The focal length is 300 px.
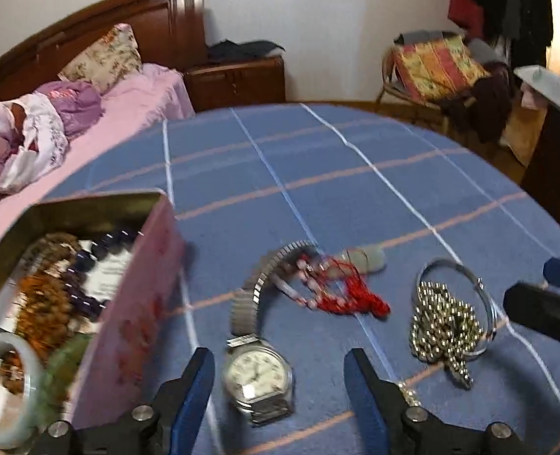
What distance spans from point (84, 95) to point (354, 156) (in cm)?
112.8

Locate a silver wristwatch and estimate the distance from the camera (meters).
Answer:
(257, 375), 0.123 meters

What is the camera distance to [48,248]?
202 millimetres

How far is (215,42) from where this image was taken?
5.369 ft

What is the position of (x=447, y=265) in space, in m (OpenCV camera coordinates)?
(0.115, 0.022, 0.184)

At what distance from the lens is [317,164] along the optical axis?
0.277 metres

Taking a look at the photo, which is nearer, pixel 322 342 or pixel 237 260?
pixel 322 342

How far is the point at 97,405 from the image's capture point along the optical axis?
90 millimetres

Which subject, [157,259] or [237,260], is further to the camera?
[237,260]

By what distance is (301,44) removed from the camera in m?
1.712

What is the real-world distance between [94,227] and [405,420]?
236 mm

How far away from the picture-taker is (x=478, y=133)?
103.5 cm

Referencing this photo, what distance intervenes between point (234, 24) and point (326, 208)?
1886 mm

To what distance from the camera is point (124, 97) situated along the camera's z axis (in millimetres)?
1165

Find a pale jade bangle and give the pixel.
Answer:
(3, 392)

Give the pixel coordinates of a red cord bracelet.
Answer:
(343,290)

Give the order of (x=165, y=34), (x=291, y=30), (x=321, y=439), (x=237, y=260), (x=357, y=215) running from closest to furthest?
(x=321, y=439) < (x=237, y=260) < (x=357, y=215) < (x=165, y=34) < (x=291, y=30)

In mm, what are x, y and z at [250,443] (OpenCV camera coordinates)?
(-13, 95, 109)

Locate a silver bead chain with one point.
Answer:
[445, 326]

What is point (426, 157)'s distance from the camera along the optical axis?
28.6cm

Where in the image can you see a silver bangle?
(482, 296)

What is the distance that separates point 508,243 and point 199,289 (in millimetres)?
237

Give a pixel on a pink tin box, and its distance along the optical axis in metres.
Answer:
[138,311], 0.134 metres
